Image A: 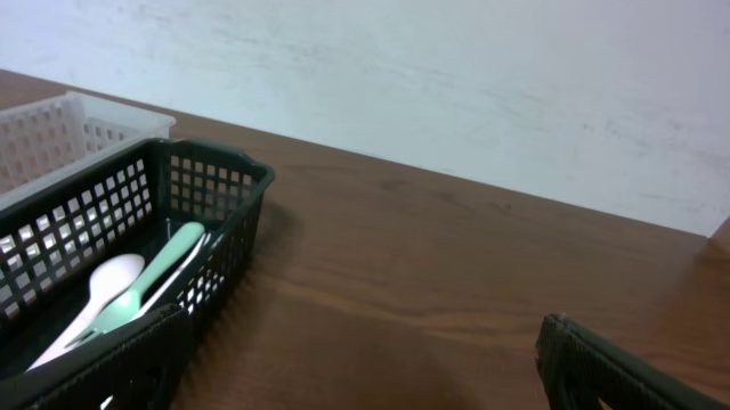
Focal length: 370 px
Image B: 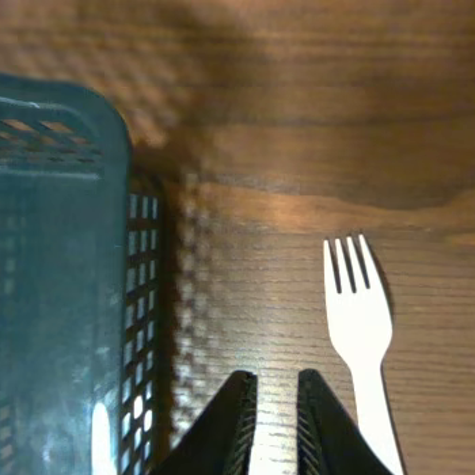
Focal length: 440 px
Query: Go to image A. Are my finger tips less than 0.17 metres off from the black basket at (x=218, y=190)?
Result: no
